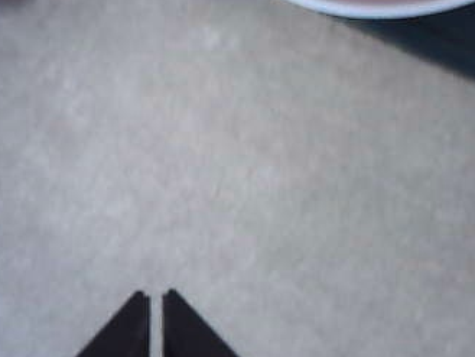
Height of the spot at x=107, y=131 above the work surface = 0.0 cm
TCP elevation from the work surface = 19.6 cm
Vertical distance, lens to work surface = 31.5 cm
